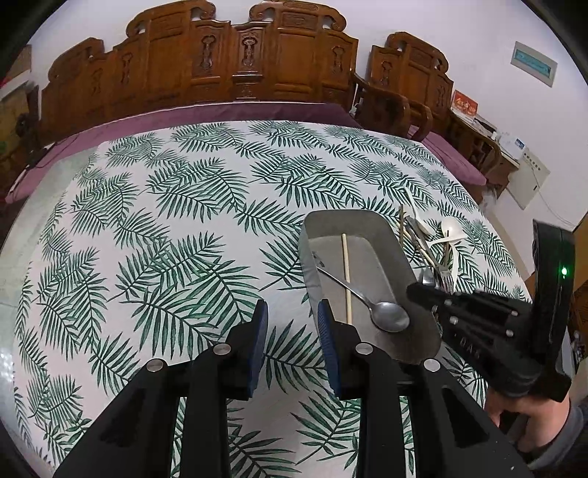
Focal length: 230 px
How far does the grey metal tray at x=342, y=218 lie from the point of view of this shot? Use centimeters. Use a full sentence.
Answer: Relative to the camera, the grey metal tray at x=342, y=218 sits at a depth of 30.3 centimeters.
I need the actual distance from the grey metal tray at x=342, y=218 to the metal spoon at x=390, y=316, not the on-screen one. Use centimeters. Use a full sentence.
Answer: A string stretched from the grey metal tray at x=342, y=218 to the metal spoon at x=390, y=316 would measure 14.5 centimeters.
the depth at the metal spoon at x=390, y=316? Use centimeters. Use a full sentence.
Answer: Relative to the camera, the metal spoon at x=390, y=316 sits at a depth of 24.9 centimeters.
